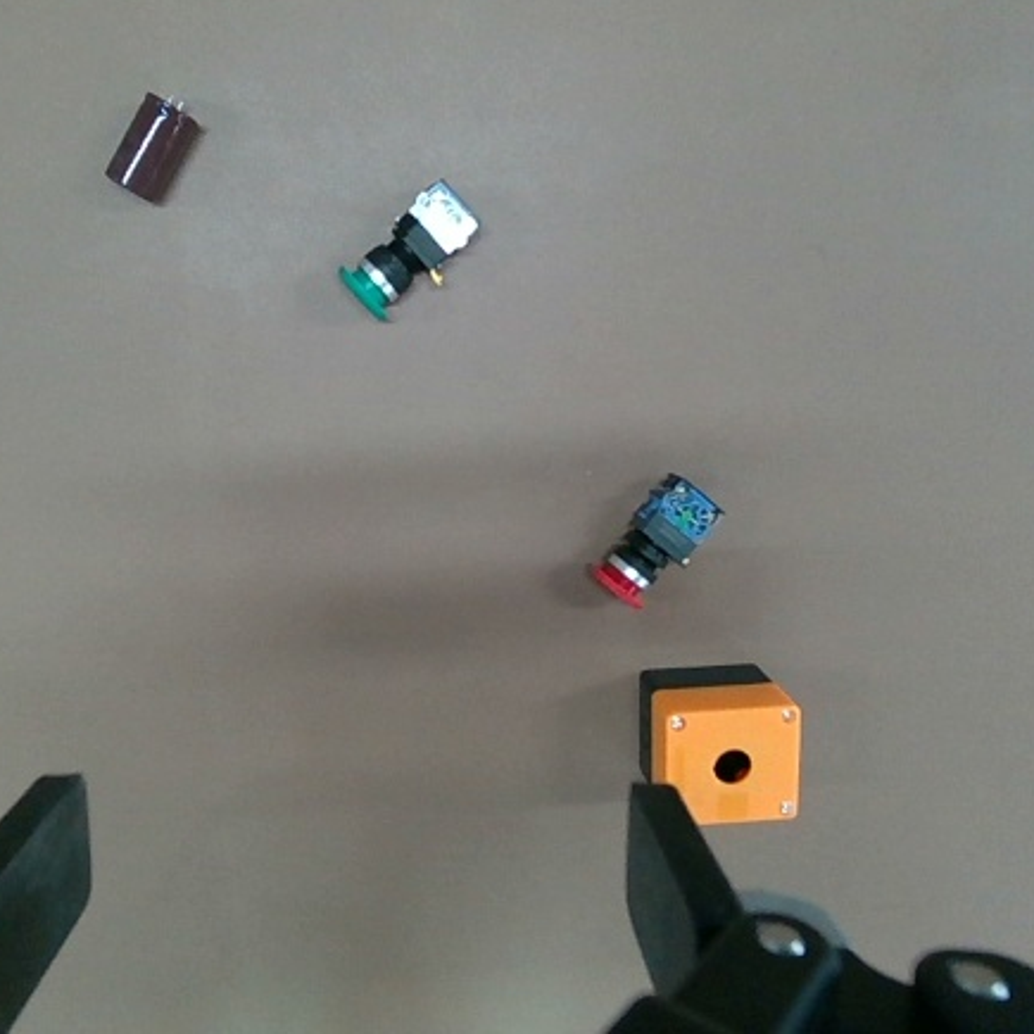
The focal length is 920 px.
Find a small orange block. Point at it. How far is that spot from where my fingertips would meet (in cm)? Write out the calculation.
Where the fingertips would meet: pixel (366, 802), depth ≈ 16.4 cm
Small orange block: pixel (719, 723), depth ≈ 52.0 cm
Ahead = object depth - fingertip depth = 52.0 - 16.4 = 35.6 cm
Right of the fingertips ≈ 17.6 cm
Down from the fingertips ≈ 8.6 cm
Straight-line distance = sqrt(ahead^2 + right^2 + down^2) = sqrt(35.6^2 + 17.6^2 + 8.6^2) = 40.6 cm
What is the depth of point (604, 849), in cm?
60.1
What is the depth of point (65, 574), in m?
0.560
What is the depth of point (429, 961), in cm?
61.4
